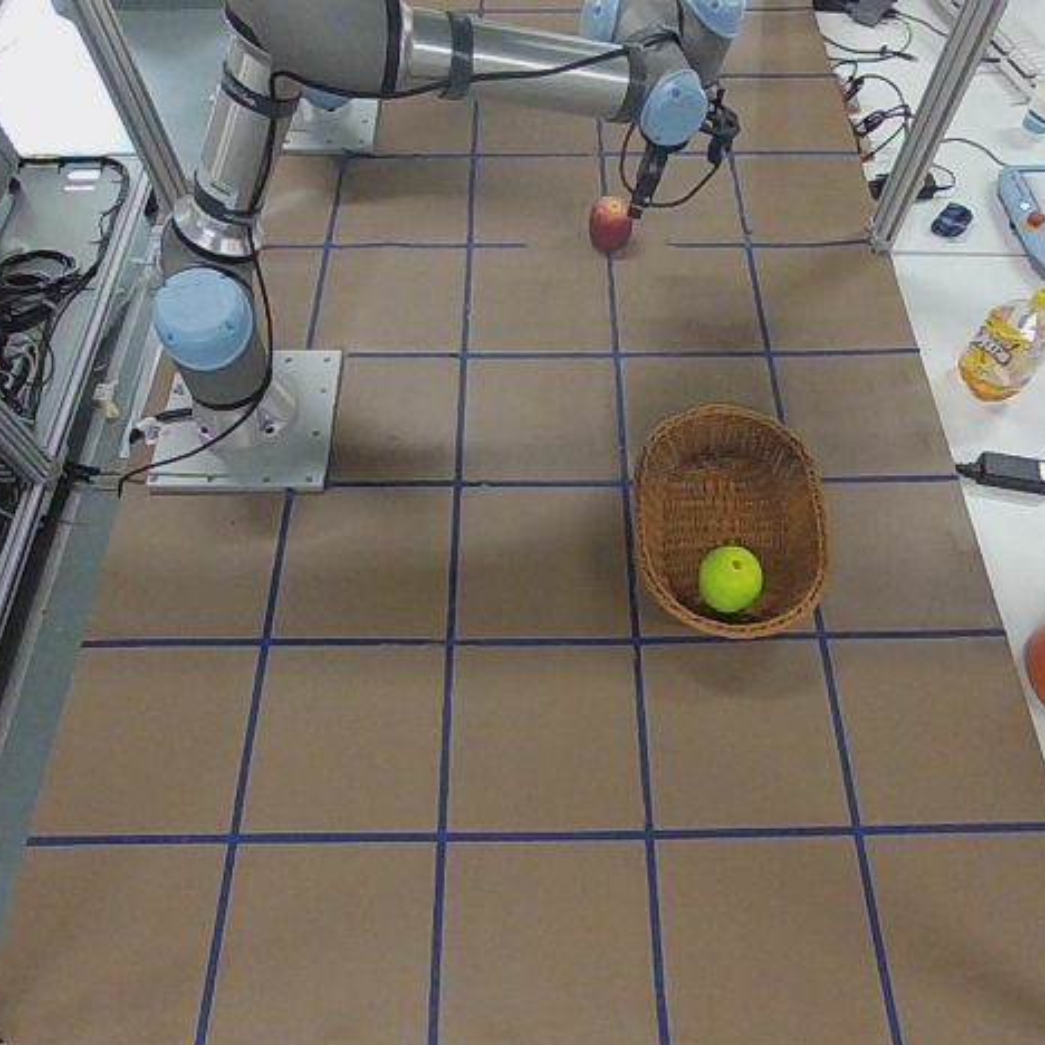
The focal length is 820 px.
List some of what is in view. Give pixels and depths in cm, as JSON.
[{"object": "orange juice bottle", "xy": [1010, 349], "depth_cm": 126.3}, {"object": "aluminium frame post", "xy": [970, 43], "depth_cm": 110.1}, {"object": "black power adapter", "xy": [1010, 472], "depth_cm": 125.6}, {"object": "black computer mouse", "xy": [954, 219], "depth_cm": 152.9}]
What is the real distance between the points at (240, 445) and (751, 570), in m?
0.73
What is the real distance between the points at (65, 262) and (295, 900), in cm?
209.0
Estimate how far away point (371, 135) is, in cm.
155.6
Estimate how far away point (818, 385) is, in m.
1.26
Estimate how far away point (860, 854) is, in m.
0.93
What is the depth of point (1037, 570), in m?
1.19
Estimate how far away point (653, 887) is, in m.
0.92
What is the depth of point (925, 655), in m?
1.05
